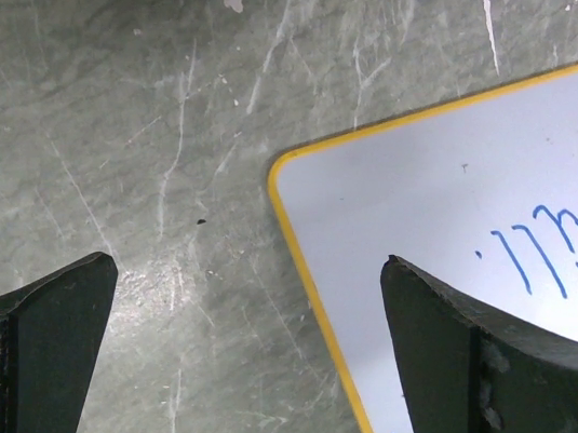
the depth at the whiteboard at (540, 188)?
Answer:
~0.33m
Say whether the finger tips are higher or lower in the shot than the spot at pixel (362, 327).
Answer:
higher
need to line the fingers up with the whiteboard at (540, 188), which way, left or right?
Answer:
right
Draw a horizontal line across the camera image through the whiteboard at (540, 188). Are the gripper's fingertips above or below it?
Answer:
below
